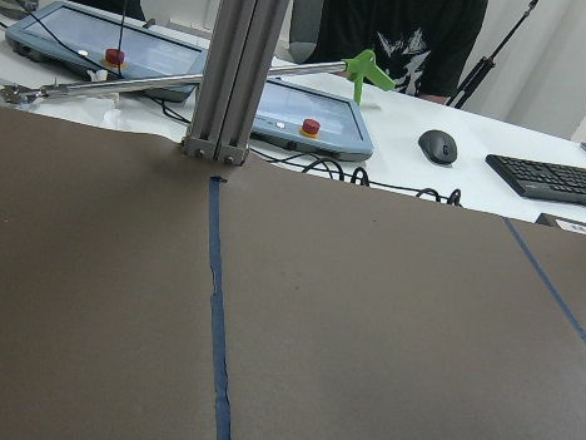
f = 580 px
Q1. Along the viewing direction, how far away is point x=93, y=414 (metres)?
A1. 0.363 metres

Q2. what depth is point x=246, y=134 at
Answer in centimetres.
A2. 63.8 centimetres

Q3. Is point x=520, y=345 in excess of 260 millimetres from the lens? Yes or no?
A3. yes

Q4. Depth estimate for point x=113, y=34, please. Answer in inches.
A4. 41.9 inches

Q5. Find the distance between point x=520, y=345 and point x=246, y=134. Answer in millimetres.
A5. 357 millimetres

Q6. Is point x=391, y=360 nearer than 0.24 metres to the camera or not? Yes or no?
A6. no

